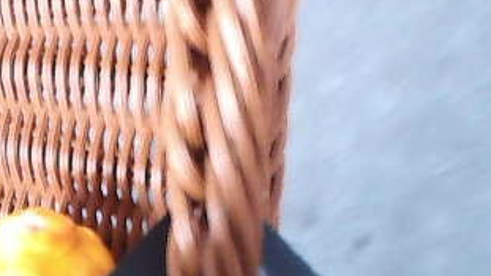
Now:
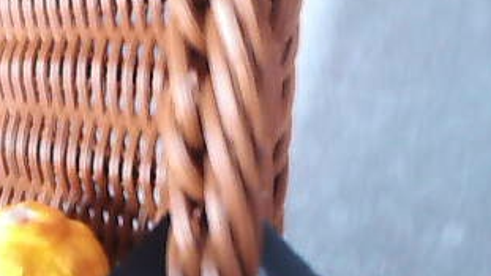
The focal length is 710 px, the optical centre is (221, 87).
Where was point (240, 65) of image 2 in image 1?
moved
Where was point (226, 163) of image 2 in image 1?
moved
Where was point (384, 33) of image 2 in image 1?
out of view
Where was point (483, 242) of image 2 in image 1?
out of view
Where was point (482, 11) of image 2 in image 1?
out of view
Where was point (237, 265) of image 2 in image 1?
on the gripper
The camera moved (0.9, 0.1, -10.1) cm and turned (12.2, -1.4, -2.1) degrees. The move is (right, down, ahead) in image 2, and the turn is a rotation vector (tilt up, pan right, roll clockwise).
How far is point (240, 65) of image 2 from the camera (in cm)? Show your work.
Same point in image 1: it moved, so can't triangulate
Depth: about 9.9 cm
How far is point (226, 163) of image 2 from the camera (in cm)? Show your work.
Same point in image 1: it moved, so can't triangulate
Depth: about 9.9 cm
